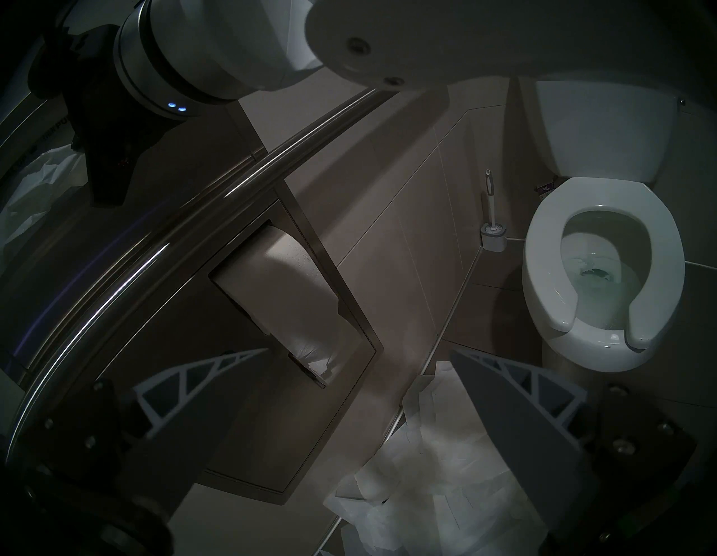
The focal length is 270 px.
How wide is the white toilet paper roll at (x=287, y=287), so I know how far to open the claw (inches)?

5.0 inches

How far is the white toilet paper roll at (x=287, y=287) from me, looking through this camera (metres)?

0.397 metres

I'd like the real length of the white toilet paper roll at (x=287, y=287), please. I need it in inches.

9.1 inches

